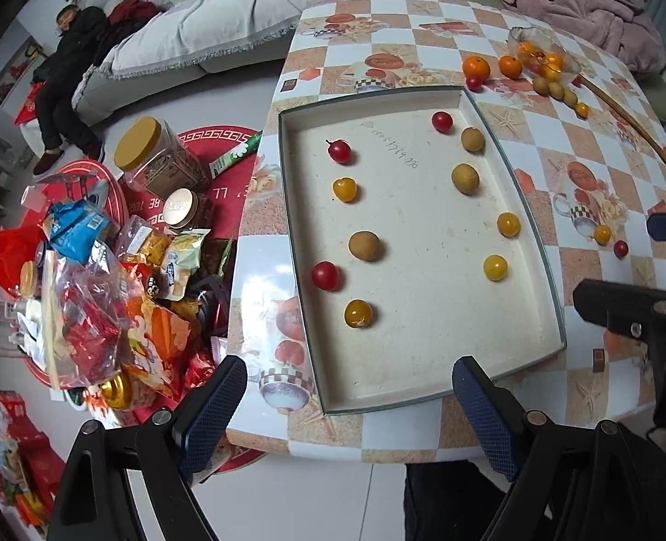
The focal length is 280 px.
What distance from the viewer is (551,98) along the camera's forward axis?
0.27m

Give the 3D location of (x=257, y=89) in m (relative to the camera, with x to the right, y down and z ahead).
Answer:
(-0.344, -0.808, 1.052)

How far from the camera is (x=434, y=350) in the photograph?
0.22 meters

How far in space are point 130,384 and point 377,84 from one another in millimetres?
615

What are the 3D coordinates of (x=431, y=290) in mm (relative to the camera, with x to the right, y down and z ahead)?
(83, 17, 230)

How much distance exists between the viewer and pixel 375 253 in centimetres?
23.1

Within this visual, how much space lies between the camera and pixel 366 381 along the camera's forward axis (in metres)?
0.22

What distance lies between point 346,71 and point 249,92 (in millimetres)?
994

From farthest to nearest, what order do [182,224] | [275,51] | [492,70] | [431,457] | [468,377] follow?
1. [275,51]
2. [182,224]
3. [492,70]
4. [431,457]
5. [468,377]

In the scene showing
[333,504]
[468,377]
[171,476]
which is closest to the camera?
[171,476]

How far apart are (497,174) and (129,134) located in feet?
1.90

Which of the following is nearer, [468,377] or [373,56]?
[468,377]

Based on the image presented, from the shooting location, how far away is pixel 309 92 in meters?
0.31

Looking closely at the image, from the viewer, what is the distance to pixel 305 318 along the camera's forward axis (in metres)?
0.21

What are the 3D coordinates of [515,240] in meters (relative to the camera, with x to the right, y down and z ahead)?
(0.173, -0.030, 0.230)

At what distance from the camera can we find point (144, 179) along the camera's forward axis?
1.322 feet

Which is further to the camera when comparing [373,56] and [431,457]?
[373,56]

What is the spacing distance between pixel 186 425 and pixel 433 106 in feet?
1.16

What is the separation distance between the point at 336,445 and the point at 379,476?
68.1cm

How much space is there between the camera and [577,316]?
20.3 centimetres

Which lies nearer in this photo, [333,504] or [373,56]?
[373,56]

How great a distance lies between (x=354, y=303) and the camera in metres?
0.22

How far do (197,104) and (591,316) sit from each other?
1532 mm
